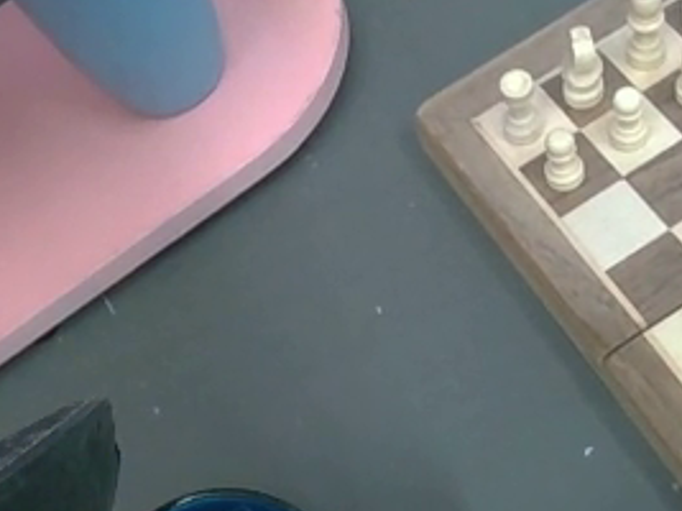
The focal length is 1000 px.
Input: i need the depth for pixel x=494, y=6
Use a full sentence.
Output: From the viewpoint of this photo, pixel x=494, y=6 is 48.6 cm away.
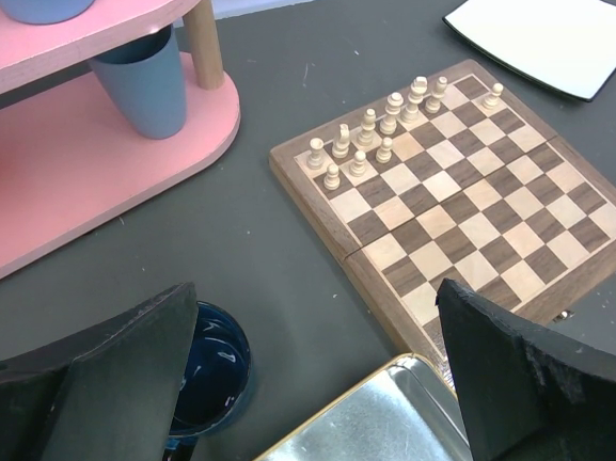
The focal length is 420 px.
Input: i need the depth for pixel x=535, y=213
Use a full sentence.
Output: From the viewpoint of this photo, pixel x=535, y=213 is 40.8 cm away.
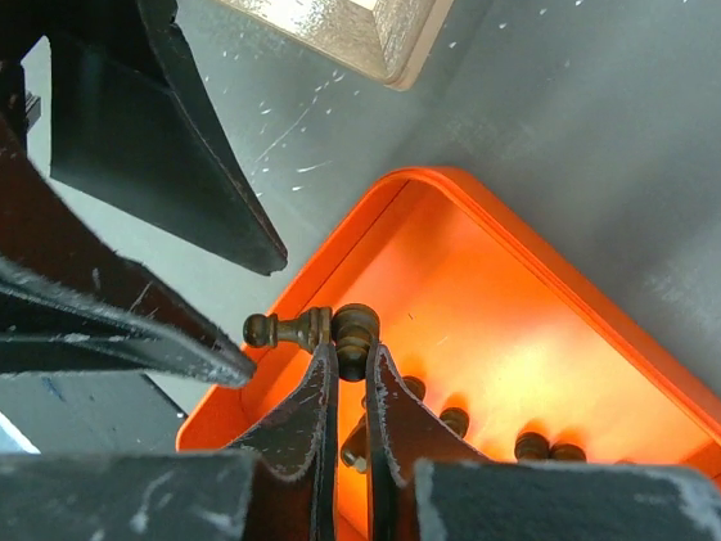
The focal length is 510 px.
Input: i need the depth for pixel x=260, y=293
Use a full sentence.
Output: From the viewpoint of this photo, pixel x=260, y=293 is 27.1 cm away.
